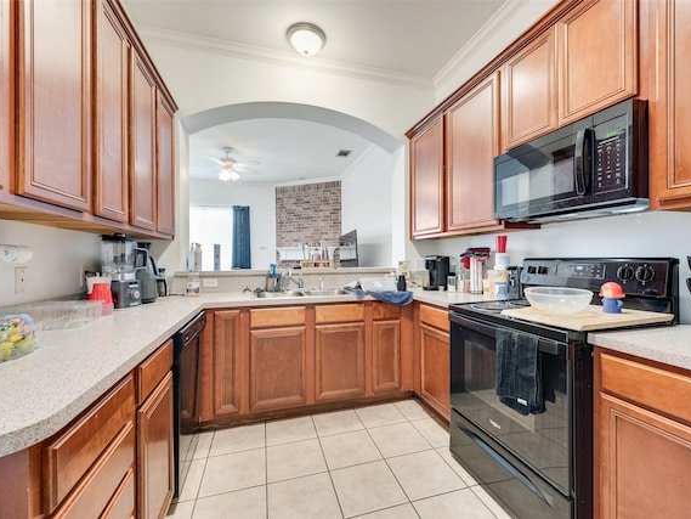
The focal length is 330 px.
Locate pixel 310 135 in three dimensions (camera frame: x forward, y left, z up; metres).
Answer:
(4.45, 0.46, 1.64)

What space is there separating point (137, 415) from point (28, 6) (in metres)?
1.29

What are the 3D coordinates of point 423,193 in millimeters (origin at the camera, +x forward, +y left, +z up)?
(2847, -670, 562)

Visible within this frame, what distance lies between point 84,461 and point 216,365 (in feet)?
4.97

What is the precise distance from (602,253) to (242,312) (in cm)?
213

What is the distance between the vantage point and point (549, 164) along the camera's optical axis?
5.37 feet

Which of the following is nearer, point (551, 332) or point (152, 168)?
point (551, 332)

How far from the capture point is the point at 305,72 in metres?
2.85

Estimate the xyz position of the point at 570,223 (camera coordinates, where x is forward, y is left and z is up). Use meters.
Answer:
(1.87, -1.29, 0.21)

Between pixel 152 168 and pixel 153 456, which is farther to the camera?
pixel 152 168

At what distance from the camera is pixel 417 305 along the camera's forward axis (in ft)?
8.16

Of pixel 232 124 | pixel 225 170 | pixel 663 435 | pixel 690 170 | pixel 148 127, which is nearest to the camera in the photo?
pixel 663 435

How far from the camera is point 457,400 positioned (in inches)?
71.5

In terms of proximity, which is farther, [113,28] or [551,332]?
[113,28]

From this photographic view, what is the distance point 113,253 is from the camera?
2025 mm

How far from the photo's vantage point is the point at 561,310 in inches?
55.1

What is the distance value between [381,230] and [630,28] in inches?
127

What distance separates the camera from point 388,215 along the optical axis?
425 cm

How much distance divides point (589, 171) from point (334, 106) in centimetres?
213

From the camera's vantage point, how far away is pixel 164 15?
2.36 metres

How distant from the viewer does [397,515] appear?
148cm

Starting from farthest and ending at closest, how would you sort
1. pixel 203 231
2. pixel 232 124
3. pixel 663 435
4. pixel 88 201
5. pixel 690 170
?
1. pixel 203 231
2. pixel 232 124
3. pixel 88 201
4. pixel 690 170
5. pixel 663 435

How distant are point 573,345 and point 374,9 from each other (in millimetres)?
2339
